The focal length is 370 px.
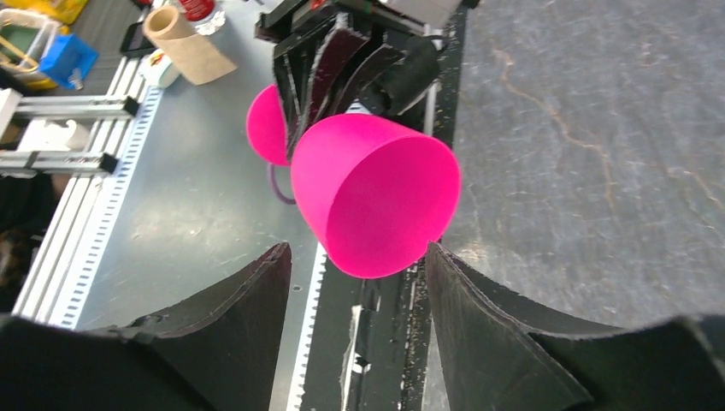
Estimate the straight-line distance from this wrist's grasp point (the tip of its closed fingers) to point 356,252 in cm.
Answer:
4.5

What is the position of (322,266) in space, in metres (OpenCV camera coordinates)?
(-0.048, 0.075, 0.464)

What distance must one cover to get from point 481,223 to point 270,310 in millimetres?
369

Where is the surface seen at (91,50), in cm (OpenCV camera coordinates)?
(-149.1, -86.9, 202.7)

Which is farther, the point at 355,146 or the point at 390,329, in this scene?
the point at 390,329

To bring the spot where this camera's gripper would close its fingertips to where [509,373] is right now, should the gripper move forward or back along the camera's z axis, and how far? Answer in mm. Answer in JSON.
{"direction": "back", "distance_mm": 84}

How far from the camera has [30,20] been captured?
1969 mm

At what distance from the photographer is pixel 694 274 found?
0.373m

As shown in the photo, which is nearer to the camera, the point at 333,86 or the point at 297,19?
the point at 297,19

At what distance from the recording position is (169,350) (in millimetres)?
54

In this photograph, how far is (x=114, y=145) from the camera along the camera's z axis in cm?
62.1

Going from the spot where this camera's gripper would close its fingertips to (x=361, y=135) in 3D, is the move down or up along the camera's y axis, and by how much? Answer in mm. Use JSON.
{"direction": "up", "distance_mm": 52}

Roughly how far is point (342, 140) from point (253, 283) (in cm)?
10.7

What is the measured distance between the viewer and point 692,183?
40.2cm

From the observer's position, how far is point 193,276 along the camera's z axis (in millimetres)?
501

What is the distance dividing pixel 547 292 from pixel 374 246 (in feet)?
0.941

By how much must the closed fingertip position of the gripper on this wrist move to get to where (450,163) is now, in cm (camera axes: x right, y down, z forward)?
(4.9, -4.0, 4.6)

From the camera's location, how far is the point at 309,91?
0.245 m

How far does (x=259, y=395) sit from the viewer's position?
10.2 cm

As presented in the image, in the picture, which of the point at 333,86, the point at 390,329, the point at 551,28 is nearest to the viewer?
the point at 333,86

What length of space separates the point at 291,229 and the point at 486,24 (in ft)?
1.331

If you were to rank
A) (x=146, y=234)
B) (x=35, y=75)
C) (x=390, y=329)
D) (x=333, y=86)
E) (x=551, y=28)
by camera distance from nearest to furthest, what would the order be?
(x=333, y=86) → (x=390, y=329) → (x=551, y=28) → (x=146, y=234) → (x=35, y=75)

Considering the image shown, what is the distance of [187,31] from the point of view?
0.535m

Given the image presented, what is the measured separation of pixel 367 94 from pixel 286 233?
0.210 m

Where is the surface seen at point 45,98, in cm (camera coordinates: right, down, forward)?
(-57.5, -19.9, 66.8)

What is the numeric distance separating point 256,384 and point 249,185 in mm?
458
